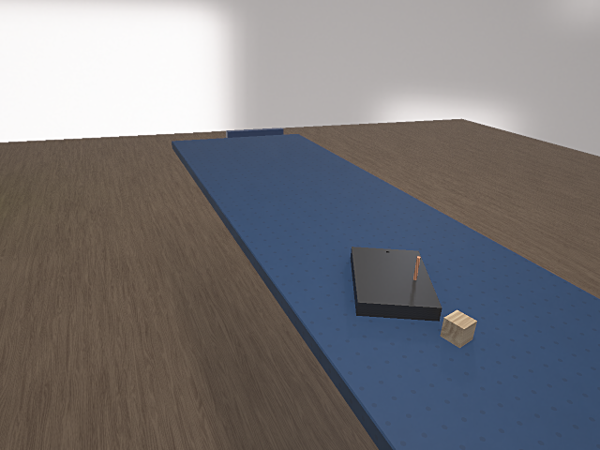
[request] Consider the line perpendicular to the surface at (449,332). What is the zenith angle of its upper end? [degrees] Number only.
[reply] 90
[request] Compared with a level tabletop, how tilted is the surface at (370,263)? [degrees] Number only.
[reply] 0
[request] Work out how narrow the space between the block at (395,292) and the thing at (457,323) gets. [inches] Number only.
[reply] 1
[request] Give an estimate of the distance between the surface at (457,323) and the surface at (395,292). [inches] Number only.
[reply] 5
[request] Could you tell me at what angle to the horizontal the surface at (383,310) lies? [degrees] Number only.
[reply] 90
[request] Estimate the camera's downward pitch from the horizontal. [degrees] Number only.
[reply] 24
